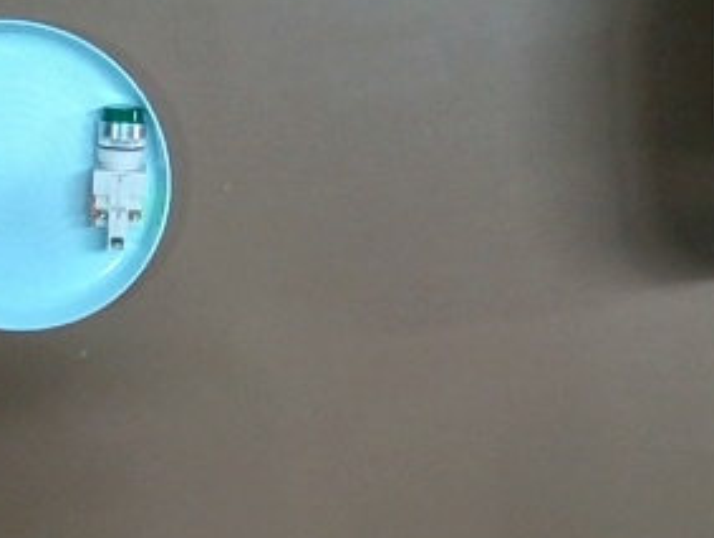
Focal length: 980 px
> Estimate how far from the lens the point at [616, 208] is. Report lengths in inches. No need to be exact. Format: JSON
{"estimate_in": 25}
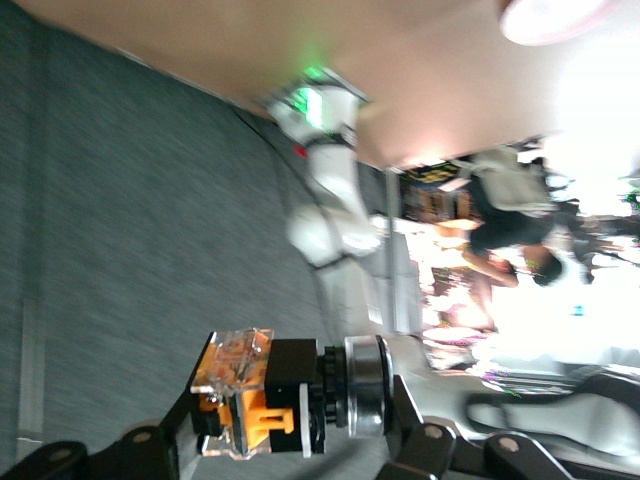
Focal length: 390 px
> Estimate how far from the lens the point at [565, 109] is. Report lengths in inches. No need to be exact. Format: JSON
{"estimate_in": 44}
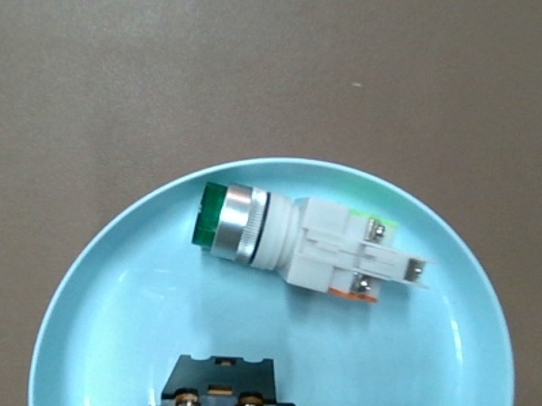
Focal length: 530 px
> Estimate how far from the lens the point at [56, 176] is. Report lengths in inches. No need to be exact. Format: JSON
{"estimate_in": 8}
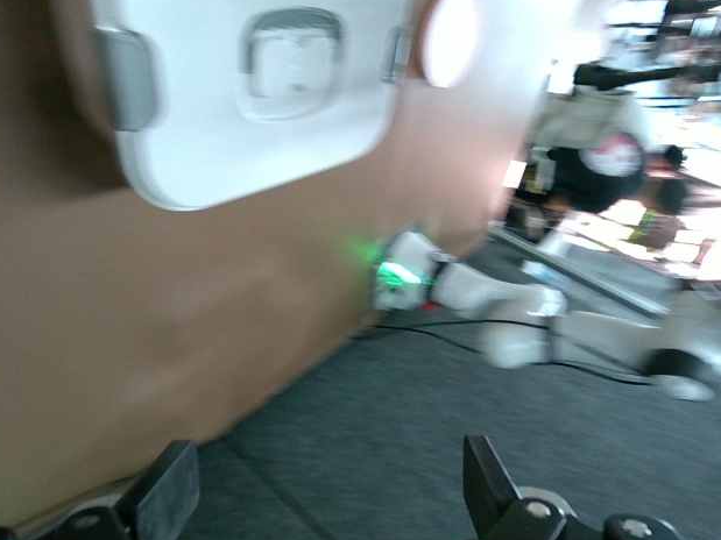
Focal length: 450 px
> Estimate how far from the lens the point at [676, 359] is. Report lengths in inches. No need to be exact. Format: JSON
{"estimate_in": 26}
